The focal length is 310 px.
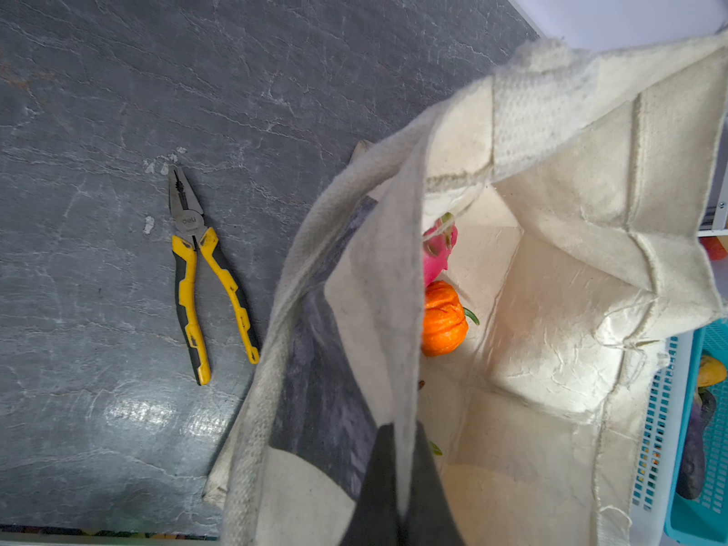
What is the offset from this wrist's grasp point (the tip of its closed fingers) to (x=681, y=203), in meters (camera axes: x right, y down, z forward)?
(0.163, -0.085, 0.054)

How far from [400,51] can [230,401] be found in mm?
410

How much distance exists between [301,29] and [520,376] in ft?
1.327

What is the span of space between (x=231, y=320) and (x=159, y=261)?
0.250 feet

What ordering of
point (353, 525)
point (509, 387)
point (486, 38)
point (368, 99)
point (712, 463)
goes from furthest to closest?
point (712, 463)
point (486, 38)
point (368, 99)
point (509, 387)
point (353, 525)

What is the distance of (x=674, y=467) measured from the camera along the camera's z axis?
41.0 cm

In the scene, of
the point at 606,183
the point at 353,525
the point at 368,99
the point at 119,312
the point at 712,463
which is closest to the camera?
the point at 353,525

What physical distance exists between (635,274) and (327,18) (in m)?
0.376

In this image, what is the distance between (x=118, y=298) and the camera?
0.280 metres

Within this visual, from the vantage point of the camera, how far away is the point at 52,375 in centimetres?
26.7

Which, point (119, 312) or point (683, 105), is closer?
point (683, 105)

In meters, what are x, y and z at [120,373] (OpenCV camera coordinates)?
(-0.202, 0.079, 0.280)

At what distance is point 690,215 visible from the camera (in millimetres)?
149

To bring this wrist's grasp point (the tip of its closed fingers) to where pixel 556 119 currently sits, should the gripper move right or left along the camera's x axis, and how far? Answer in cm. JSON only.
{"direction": "right", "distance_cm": 5.1}

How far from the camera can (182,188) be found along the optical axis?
0.282m

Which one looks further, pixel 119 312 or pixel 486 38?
pixel 486 38

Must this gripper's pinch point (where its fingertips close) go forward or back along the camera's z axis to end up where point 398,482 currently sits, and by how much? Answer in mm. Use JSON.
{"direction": "back", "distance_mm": 24}

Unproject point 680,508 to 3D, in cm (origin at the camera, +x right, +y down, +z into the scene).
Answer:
(60.1, 41.9, 52.6)

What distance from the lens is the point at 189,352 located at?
0.947 feet

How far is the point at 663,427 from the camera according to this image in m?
0.422

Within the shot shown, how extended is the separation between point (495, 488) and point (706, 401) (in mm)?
633

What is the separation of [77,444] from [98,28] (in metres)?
0.317

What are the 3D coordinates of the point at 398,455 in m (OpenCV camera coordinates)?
(0.009, 0.042, 0.075)

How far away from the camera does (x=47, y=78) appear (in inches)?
10.40

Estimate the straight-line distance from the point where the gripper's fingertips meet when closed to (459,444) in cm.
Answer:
25.9

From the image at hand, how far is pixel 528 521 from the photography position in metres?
0.233

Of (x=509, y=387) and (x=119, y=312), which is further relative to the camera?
(x=509, y=387)
